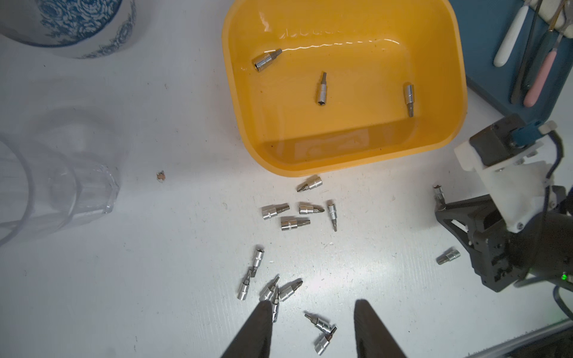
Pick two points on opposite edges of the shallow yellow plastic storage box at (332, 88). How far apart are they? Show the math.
True size ~ 25.3 cm
Opposite edges: (230, 88), (466, 88)
Size in pixels = 466 - 230 = 236 px
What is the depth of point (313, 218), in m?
0.27
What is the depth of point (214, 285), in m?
0.24
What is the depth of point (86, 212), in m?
0.19
